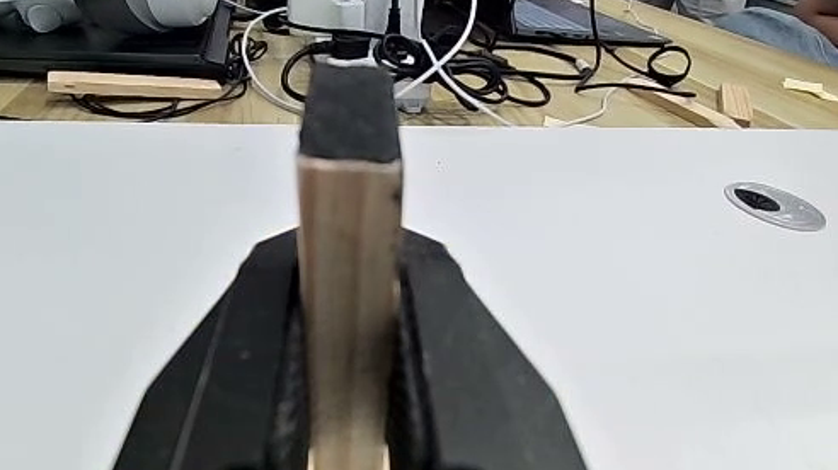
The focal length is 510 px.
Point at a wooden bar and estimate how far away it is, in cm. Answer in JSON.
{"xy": [350, 188], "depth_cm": 6.0}
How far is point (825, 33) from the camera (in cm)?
95.4
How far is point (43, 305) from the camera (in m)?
0.210
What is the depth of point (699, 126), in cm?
45.8
